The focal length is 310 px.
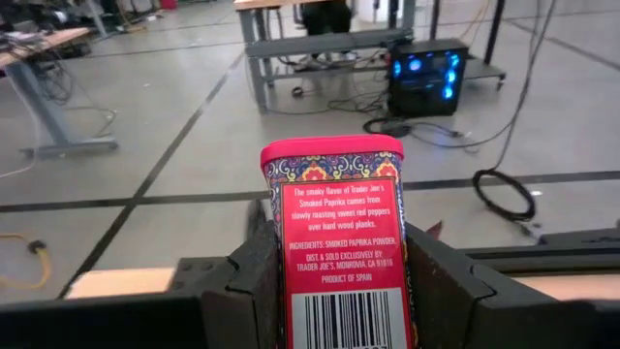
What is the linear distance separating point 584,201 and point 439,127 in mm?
909

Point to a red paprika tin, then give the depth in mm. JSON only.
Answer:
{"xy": [338, 246], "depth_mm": 86}

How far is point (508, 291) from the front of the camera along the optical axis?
0.197 feet

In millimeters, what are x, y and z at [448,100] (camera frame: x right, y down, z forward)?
(963, -552, 2220)

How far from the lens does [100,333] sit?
3.7 centimetres

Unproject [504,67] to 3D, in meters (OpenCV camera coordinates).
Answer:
(1.772, -1.023, 2.874)

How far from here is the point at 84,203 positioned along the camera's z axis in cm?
183.8

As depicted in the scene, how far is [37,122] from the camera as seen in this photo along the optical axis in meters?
2.22

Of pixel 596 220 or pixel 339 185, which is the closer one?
pixel 339 185

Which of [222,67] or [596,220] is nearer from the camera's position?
[596,220]

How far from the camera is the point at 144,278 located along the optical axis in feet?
1.00

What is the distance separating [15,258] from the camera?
1.54 meters

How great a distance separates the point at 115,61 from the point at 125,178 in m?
3.07

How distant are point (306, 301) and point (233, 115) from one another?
2658 mm

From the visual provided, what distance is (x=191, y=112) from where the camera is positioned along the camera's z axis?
106.80 inches

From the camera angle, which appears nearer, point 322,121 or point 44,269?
point 44,269

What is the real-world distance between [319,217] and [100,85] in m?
4.31

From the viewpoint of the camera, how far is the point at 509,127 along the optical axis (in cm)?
204.9
